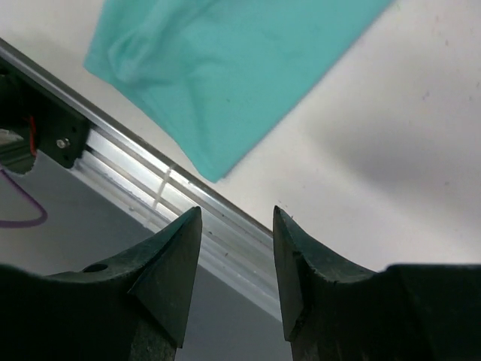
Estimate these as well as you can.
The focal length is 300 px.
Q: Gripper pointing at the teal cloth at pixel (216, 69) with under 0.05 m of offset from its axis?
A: yes
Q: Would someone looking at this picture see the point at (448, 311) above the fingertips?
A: No.
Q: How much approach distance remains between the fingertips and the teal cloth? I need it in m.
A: The teal cloth: 0.157 m.
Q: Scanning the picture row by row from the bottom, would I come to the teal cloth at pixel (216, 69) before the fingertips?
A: No.
